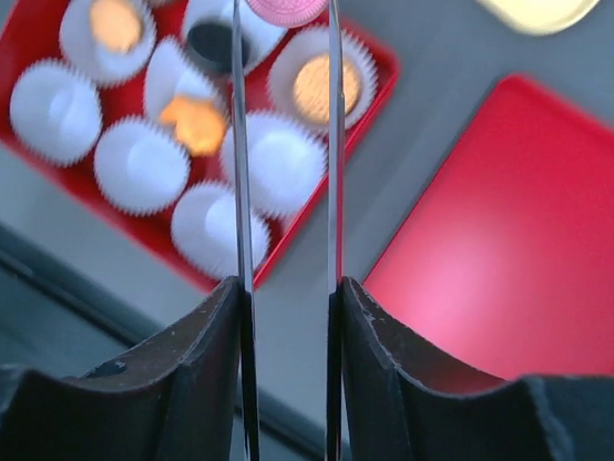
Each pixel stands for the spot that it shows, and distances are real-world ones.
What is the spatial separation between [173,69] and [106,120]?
0.239ft

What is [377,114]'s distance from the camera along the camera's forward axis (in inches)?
12.87

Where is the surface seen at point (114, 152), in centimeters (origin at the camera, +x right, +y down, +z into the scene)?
(-14.8, -6.0, 33.1)

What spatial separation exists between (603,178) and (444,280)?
133 millimetres

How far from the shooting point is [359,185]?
13.22 inches

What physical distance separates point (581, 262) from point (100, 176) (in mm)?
368

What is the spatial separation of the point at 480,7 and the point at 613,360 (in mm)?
278

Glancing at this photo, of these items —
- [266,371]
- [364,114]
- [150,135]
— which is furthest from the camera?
[266,371]

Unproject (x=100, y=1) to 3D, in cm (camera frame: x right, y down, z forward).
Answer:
(-15.6, -17.3, 32.1)

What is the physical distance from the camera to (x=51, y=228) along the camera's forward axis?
0.377 meters

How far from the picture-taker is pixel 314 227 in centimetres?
34.4

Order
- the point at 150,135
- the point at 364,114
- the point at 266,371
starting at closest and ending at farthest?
the point at 364,114 < the point at 150,135 < the point at 266,371

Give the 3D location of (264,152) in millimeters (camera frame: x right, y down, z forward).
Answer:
(-32, -59, 330)

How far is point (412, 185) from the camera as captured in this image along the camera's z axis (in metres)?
0.330

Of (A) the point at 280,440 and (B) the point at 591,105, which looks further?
(A) the point at 280,440

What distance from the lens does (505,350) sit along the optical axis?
0.334m

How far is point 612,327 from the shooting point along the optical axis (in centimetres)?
32.1

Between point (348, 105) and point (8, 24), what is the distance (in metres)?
0.245

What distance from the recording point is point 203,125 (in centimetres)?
31.8

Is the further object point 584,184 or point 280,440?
point 280,440

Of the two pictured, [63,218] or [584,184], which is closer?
[584,184]

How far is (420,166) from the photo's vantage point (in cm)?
32.8

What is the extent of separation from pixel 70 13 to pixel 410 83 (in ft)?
0.862
